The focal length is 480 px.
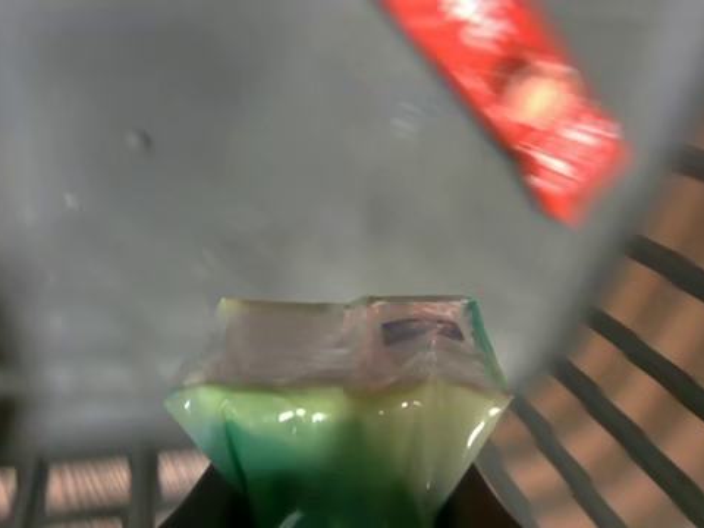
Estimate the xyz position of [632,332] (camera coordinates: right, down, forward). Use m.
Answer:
(0.108, 0.026, 0.184)

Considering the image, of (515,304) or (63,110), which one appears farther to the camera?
(515,304)

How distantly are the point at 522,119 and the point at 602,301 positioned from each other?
91 mm

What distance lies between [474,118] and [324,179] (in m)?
0.05

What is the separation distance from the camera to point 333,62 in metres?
0.13

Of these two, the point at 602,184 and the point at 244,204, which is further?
the point at 602,184

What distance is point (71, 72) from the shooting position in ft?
0.39

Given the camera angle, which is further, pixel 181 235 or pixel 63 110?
pixel 181 235

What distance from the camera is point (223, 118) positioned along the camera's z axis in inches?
5.27

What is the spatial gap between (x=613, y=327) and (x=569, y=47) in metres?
0.11

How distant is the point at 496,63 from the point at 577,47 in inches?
1.27

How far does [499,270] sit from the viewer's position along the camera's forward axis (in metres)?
0.19

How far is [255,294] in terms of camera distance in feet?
0.55

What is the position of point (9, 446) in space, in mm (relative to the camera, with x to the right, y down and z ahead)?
(-120, 64, 163)

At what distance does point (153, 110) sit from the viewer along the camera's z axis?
128 millimetres

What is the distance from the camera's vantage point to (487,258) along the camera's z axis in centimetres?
18.8

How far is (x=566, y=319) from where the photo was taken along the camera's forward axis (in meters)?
0.21

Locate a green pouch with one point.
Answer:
(342,404)
